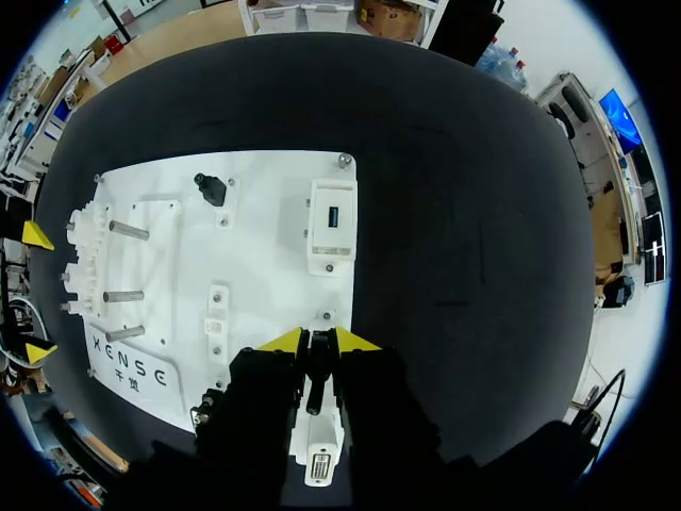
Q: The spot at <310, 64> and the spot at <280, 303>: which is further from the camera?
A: the spot at <310, 64>
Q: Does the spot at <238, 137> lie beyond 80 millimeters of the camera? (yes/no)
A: yes
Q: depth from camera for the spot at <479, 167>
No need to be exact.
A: 167 millimeters
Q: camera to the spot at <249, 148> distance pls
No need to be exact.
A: 163 millimeters
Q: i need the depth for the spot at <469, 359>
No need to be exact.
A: 145 millimeters
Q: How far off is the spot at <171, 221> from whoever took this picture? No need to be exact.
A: 144 millimeters
